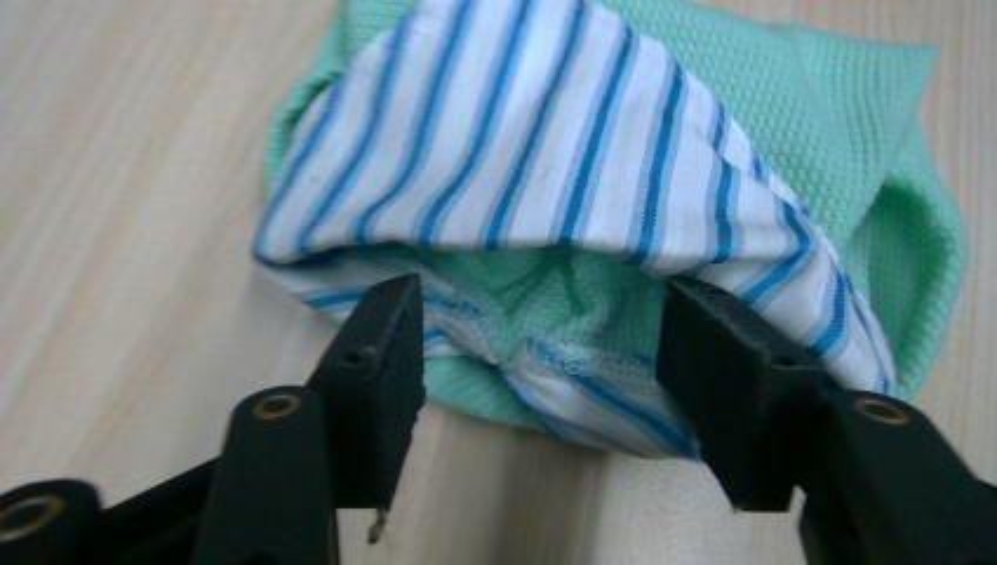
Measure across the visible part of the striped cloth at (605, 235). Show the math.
Actual span ≈ 13.0 cm
Edge pixels: (327, 89), (895, 387)
Span in the image = √((895 − 327)² + (387 − 89)²) = 641 px
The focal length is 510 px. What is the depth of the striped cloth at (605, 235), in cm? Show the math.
Distance from the camera = focal length × actual span / span in the image = 510 × 13.0 / 641 = 10.3 cm
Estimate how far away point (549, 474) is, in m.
0.124
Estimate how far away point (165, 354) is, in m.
0.129
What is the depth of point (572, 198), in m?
0.090
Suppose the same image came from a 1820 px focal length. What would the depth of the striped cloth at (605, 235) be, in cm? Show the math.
Distance from the camera = focal length × actual span / span in the image = 1820 × 13.0 / 641 = 36.9 cm
